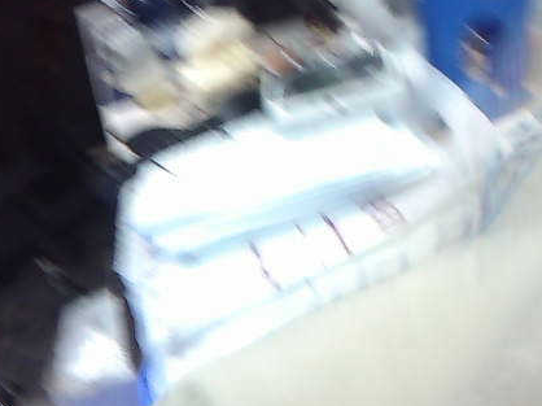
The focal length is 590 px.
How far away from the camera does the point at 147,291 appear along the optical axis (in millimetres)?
691

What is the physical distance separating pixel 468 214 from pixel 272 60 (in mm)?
568

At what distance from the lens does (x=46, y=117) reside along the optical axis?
148.2 cm

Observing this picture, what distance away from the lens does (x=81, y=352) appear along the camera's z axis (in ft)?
4.363

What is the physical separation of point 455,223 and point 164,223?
1.092ft

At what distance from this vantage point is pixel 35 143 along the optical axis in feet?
4.866

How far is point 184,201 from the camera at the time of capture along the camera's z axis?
716 mm

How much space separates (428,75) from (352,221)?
0.258 metres

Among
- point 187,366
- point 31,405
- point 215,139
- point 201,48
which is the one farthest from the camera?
point 31,405

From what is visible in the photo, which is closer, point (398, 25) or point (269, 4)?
point (398, 25)

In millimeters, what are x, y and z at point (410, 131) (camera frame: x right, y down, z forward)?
(175, -90, 736)

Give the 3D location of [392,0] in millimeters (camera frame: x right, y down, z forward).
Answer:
(179, -298, 878)

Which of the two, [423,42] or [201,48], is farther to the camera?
[201,48]

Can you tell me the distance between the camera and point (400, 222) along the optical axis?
63.4 cm

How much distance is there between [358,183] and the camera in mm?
668

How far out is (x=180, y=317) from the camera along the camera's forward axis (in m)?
0.640

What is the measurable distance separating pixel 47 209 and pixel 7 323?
1.654 feet

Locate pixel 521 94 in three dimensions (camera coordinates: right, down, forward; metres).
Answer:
(0.354, -0.154, 0.821)

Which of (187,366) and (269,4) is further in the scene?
(269,4)

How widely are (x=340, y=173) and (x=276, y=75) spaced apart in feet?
0.715

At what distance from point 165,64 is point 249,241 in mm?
646

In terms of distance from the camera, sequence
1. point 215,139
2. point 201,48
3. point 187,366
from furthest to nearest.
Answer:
point 201,48
point 215,139
point 187,366

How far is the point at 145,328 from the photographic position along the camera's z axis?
2.162 ft
